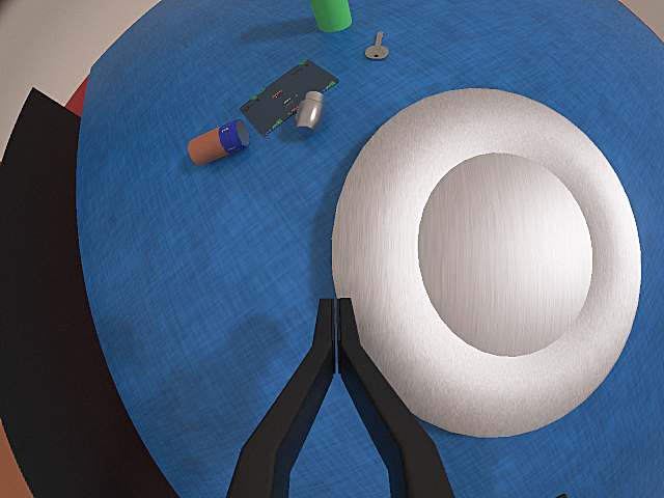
**Give me the depth of the plate at (487, 260).
A: 16 cm B: 45 cm C: 9 cm D: 27 cm**
A

**Give me the depth of the plug at (310, 113).
A: 33 cm B: 18 cm**
B

**Give me the depth of the card at (285, 95).
A: 12 cm B: 22 cm**
B

**Give me the depth of the spot at pixel (382, 193).
A: 28 cm B: 17 cm C: 47 cm D: 79 cm**
B

**Give me the depth of the spot at pixel (497, 174).
A: 72 cm B: 8 cm C: 16 cm D: 34 cm**
C

**Give me the depth of the key at (377, 50).
A: 13 cm B: 5 cm C: 20 cm D: 8 cm**
C

**Which is farther out, the spot at pixel (139, 341) or the spot at pixel (447, 108)?
A: the spot at pixel (139, 341) B: the spot at pixel (447, 108)**
A

**What distance separates the battery at (219, 142) from the camera?
A: 11 cm B: 20 cm**
B

